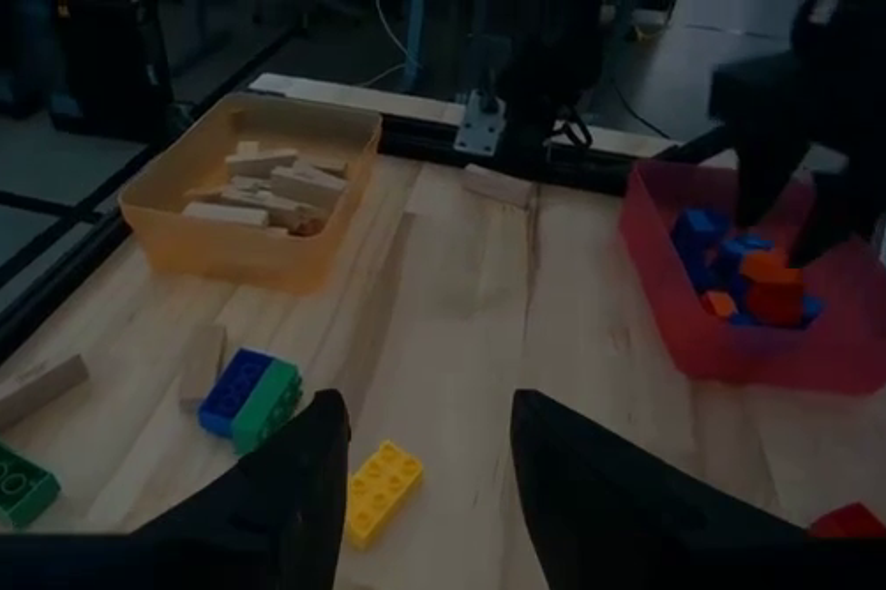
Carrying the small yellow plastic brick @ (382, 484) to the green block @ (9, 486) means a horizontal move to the left in the frame.
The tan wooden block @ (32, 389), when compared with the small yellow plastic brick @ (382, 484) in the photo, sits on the left.
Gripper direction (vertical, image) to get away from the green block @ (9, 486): up.
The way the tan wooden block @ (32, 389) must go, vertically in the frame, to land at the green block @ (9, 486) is down.
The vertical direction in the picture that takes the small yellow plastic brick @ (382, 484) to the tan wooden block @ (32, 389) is up.
